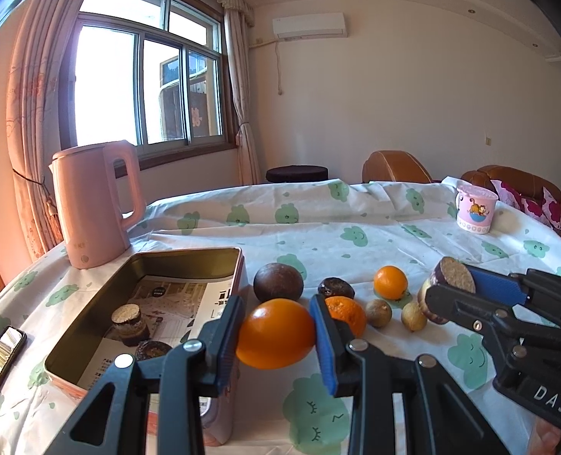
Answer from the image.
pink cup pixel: <473, 212>
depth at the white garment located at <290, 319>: Not found
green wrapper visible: No
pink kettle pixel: <91, 206>
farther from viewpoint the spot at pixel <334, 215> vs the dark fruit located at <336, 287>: The spot at pixel <334, 215>
